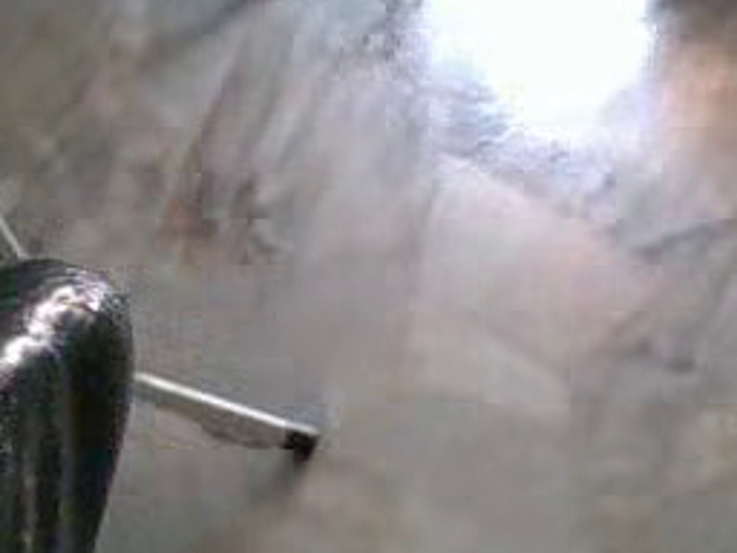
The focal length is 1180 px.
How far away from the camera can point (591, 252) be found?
4.241ft

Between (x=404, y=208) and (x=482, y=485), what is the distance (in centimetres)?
40.1

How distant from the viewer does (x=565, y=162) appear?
141.4cm

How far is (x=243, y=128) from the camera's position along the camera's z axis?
1.45 m

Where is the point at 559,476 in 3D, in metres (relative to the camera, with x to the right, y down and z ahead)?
(0.172, 0.179, 1.056)

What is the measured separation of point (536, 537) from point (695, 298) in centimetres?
36.9

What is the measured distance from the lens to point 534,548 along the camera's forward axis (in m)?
1.00

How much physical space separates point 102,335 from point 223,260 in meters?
1.18

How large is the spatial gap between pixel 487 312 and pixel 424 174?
243 millimetres

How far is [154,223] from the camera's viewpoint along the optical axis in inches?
51.48

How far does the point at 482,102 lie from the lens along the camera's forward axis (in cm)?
150.8

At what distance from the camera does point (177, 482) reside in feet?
3.41

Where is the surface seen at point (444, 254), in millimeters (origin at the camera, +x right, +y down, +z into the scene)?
(83, -25, 1281)

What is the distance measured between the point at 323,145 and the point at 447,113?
171 millimetres

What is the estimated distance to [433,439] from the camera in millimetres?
1083

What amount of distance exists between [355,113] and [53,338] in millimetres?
1414

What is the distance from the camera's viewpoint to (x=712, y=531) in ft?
3.33

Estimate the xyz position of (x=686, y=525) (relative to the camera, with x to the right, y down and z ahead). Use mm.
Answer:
(276, 216, 1019)

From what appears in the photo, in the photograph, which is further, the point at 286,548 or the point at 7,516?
the point at 286,548
